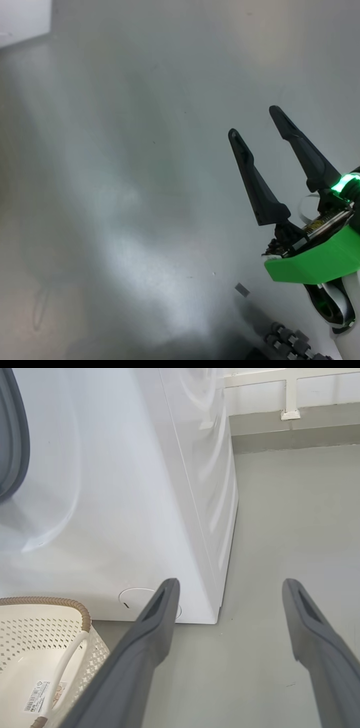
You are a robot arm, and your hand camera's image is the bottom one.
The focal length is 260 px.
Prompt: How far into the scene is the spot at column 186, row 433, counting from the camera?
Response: 28.9 cm

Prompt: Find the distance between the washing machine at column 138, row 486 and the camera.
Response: 26.6 cm

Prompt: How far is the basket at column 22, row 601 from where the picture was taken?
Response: 45.6 cm

